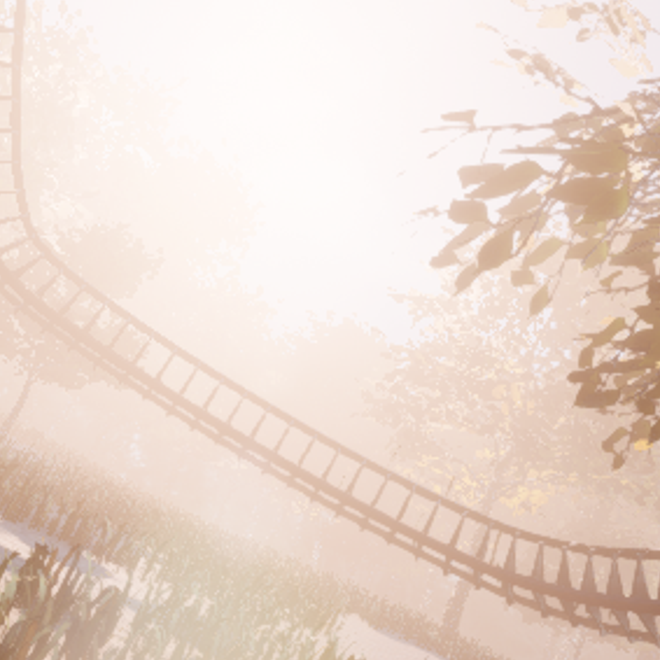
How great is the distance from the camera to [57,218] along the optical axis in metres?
49.1

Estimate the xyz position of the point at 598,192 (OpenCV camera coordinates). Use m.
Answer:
(2.52, -1.26, 7.68)

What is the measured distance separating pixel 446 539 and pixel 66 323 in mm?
58718

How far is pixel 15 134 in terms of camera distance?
836 inches

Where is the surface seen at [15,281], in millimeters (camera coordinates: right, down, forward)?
(-9432, -1377, 21701)

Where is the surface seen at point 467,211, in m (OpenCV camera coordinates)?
(1.43, -1.22, 8.46)

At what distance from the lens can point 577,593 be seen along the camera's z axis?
768 inches

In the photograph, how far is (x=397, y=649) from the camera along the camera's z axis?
3044cm

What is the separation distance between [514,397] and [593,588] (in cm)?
1931

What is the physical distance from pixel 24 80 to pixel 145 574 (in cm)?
3561

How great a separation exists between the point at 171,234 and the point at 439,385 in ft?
109

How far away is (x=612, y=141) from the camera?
7915 millimetres

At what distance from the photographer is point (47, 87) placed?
4205cm

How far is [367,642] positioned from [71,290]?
20881 mm

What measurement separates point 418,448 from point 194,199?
33.2 m

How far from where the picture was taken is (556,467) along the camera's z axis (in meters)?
39.4

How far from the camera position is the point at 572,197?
25.7 feet

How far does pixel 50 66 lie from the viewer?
4599 centimetres
